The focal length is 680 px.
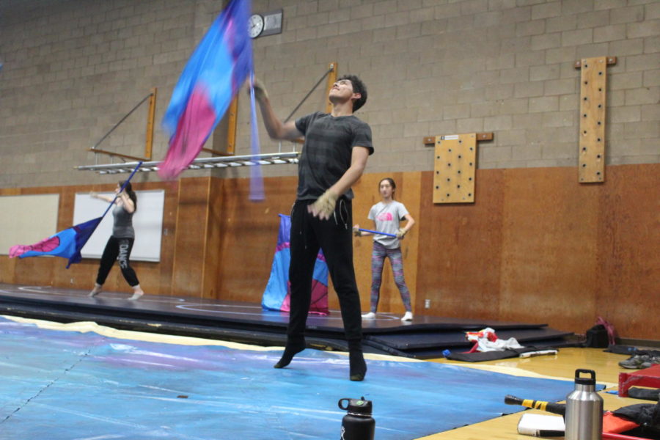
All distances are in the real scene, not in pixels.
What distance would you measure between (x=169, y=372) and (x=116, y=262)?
9048mm

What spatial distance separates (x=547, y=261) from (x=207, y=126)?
586cm

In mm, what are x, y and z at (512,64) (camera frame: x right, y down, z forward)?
(2285, -1946, 8453)

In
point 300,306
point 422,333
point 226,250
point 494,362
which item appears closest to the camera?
point 300,306

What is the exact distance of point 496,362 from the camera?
4.93 m

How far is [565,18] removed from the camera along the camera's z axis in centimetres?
816

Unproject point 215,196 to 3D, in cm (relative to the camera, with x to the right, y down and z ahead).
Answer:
(-183, -37, 1079)

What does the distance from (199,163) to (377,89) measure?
9.57 feet

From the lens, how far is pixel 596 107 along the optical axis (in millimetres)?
7801

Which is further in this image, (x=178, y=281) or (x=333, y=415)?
(x=178, y=281)

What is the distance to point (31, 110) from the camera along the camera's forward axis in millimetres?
13477

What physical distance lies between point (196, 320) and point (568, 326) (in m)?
4.37

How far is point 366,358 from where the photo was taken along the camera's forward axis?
4418 millimetres

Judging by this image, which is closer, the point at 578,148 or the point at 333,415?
the point at 333,415

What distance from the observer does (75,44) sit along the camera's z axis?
13.0 metres

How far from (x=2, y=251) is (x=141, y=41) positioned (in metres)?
5.21

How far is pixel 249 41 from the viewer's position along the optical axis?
10.7ft

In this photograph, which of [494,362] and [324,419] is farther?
[494,362]

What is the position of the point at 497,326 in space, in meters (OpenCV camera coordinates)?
(1.67, 1.06, 6.75)

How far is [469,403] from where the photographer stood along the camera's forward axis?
292cm

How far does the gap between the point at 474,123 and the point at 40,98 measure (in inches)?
353

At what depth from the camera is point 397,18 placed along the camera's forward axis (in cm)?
934

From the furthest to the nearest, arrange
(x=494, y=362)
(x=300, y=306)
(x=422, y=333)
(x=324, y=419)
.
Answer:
1. (x=422, y=333)
2. (x=494, y=362)
3. (x=300, y=306)
4. (x=324, y=419)
